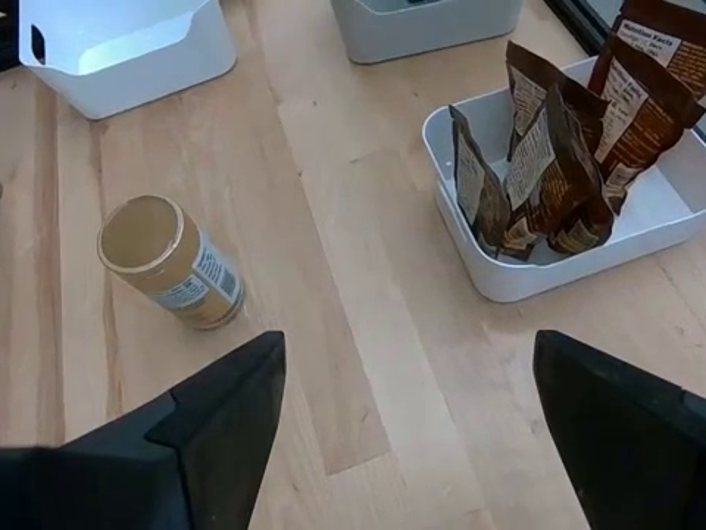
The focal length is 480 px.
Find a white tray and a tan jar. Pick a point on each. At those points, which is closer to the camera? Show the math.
White tray: pixel (697, 178), depth ~ 34.8 cm
Tan jar: pixel (159, 252), depth ~ 29.9 cm
Compare the depths: 29.9 < 34.8
Closer to the camera: tan jar
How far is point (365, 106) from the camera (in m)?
0.47
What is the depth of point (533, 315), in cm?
35.2
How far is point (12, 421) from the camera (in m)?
0.37
